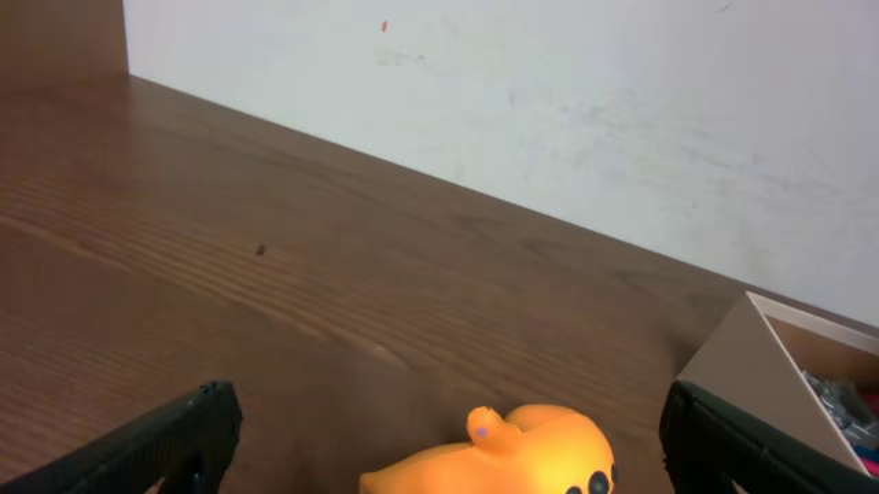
gripper aim correction toward the toy (centimeters; positive means right and down):
4, 11
TCP to the toy along tool axis (centimeters):
7
